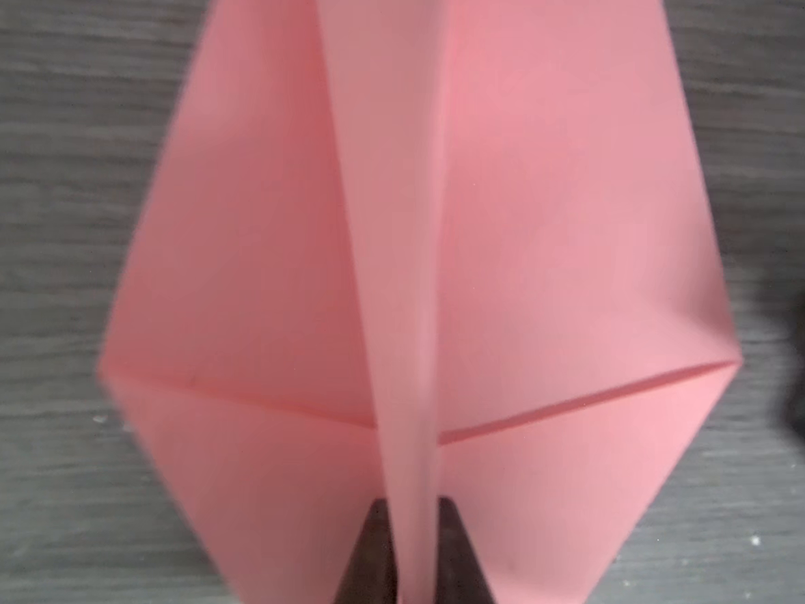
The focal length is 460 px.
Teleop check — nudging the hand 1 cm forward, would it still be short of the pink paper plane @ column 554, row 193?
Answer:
yep
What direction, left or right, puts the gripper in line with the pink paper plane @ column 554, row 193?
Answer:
right
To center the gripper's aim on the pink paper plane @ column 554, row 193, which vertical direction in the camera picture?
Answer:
up
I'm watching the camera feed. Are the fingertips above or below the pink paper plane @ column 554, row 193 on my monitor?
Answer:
below
